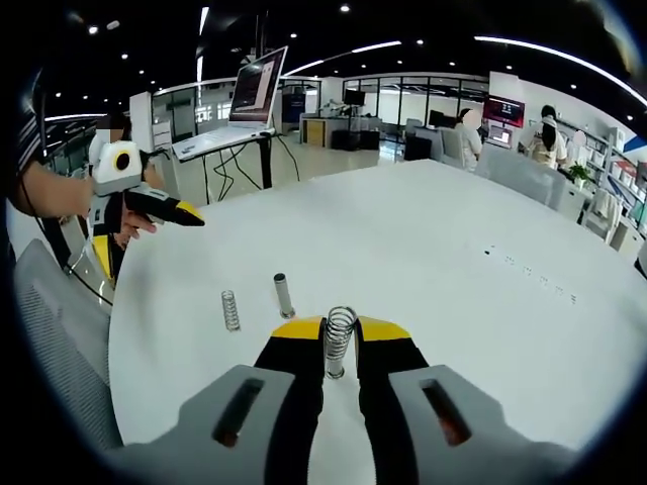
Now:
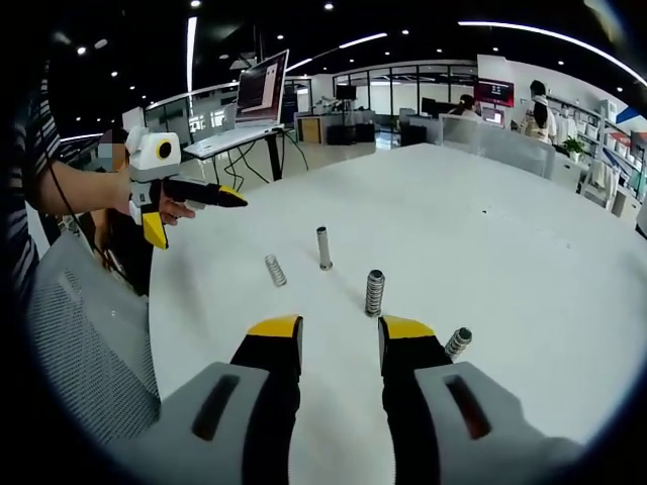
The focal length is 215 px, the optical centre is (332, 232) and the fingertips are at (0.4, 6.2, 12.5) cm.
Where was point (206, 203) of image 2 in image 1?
[164, 219]
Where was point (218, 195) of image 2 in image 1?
[175, 212]
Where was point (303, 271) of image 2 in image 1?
[261, 316]
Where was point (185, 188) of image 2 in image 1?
[145, 201]
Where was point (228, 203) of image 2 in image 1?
[186, 221]
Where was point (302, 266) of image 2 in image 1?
[262, 309]
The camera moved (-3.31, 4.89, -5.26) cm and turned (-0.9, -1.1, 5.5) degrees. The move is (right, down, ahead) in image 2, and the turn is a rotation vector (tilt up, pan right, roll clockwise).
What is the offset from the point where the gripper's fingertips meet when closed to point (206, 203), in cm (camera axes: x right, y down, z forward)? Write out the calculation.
Same point in image 1: (164, 219)
Lens distortion: too large to triangulate
Depth ~ 26.5 cm
Right of the camera ~ -17.9 cm
Down from the camera ~ -4.1 cm
Offset = (right, down, depth) - fingertips = (-17.9, -4.1, 26.5) - (0.4, 6.2, 12.5) = (-18.3, -10.3, 14.0) cm
Would the fingertips close on that exact spot? no
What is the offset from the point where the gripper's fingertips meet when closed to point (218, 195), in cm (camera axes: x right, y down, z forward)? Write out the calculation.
Same point in image 1: (175, 212)
Lens distortion: too large to triangulate
Depth ~ 26.5 cm
Right of the camera ~ -15.8 cm
Down from the camera ~ -5.2 cm
Offset = (right, down, depth) - fingertips = (-15.8, -5.2, 26.5) - (0.4, 6.2, 12.5) = (-16.2, -11.4, 14.0) cm
Would the fingertips close on that exact spot? no
